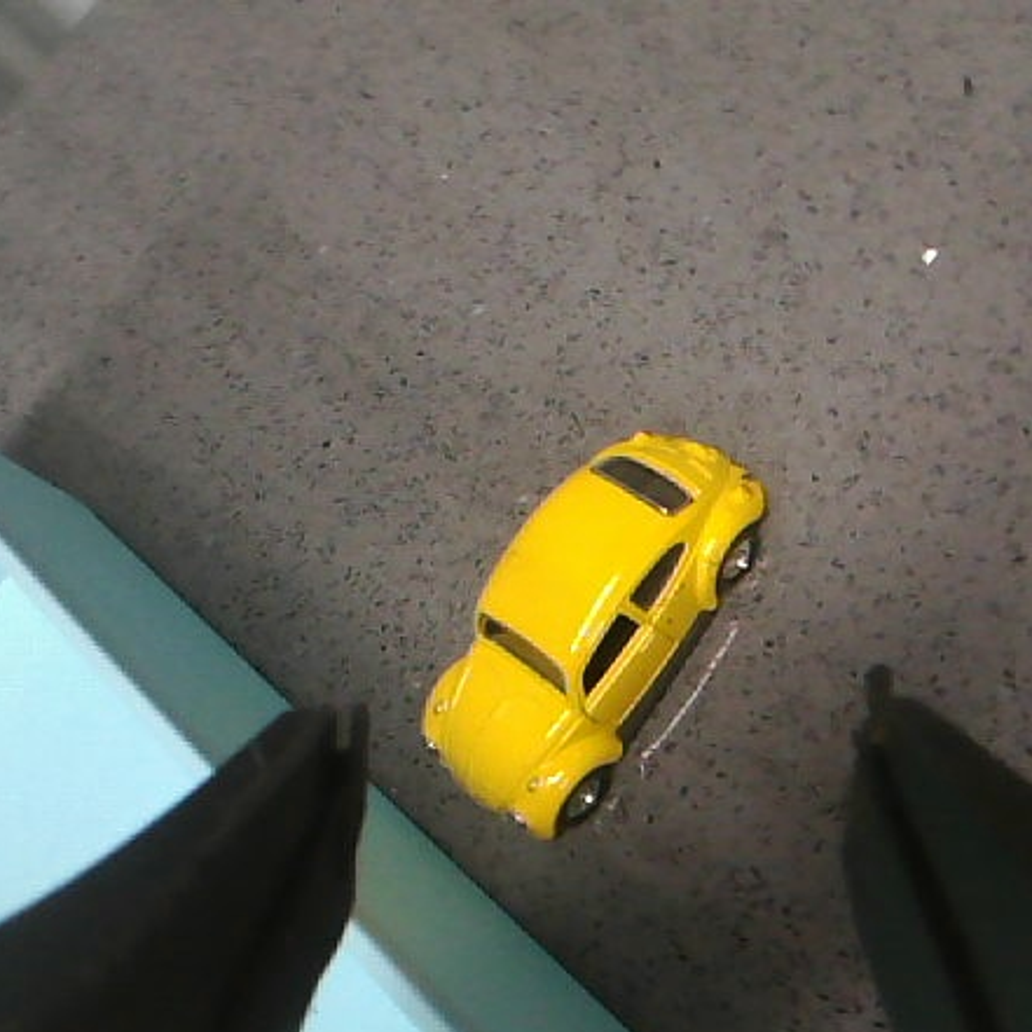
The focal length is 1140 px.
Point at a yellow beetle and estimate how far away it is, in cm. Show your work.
Position in the image: (602, 586)
Edges: (477, 797), (701, 443)
Size in the image = √((701 - 477)² + (797 - 443)²) = 419 px
Actual size ≈ 10.2 cm
Distance from the camera = focal length · actual size / size in the image = 1140 · 10.2 / 419 = 27.8 cm
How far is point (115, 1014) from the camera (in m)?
0.071
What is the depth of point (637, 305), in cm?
33.3
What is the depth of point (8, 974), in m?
0.069
